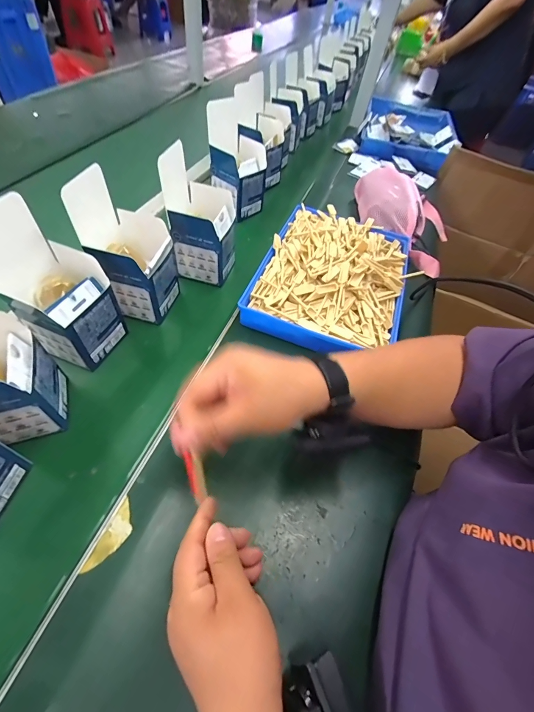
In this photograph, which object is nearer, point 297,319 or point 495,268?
point 297,319

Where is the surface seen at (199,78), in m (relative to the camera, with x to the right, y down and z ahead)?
(-0.236, -0.974, 1.108)

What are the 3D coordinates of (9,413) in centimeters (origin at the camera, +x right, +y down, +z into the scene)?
(-25.7, 5.8, 31.6)

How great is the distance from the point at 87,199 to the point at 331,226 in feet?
1.295

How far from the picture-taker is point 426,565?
26.0cm

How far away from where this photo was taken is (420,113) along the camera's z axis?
1.121 metres

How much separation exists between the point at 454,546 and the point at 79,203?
1.652 ft

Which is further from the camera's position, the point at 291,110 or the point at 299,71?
the point at 299,71

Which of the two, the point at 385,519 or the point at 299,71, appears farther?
the point at 299,71

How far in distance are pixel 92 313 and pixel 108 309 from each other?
25mm

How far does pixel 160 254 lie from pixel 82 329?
14.3cm

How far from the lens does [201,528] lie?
0.274 metres

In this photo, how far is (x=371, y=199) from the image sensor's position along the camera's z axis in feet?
2.341

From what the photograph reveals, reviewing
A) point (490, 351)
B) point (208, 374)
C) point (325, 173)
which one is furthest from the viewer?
point (325, 173)

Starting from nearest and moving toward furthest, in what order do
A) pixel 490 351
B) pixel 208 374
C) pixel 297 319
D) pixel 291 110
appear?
1. pixel 208 374
2. pixel 490 351
3. pixel 297 319
4. pixel 291 110

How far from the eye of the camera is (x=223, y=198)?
0.502 metres

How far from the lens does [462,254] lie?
1.002 meters

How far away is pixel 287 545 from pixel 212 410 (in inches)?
6.95

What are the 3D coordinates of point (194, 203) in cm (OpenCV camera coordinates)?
(-12.0, -25.4, 52.6)

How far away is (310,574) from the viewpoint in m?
0.311

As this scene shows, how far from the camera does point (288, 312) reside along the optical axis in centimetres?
48.4

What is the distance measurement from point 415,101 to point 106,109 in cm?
132.8

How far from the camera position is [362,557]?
31.7 centimetres
